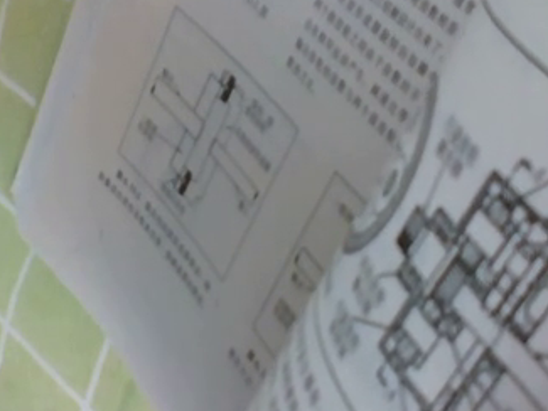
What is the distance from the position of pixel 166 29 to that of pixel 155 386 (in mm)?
100

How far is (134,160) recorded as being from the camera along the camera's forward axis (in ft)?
0.954

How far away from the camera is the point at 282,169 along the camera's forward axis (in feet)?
0.807

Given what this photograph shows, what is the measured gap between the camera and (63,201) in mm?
317

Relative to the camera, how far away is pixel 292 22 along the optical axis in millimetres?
245

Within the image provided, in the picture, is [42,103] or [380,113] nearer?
[380,113]

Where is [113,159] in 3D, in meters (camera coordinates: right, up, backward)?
(-0.047, 0.014, -0.298)

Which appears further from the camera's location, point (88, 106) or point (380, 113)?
point (88, 106)

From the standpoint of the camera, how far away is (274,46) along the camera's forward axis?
24.9 cm

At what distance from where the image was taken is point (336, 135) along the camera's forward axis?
0.769 ft

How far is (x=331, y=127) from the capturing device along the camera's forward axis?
235 millimetres

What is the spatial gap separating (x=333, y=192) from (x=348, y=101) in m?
0.021

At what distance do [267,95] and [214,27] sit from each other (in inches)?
1.07

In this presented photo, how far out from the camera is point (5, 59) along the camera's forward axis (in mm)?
328

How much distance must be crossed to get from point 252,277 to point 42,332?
0.113 m

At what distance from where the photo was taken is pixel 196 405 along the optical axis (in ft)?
0.884

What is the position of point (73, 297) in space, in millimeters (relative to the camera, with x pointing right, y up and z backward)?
(-65, -30, -325)

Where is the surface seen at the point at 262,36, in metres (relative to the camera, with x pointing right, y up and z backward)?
(-0.003, 0.041, -0.252)

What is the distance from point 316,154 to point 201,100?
0.045 metres

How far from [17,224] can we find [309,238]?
0.135 meters
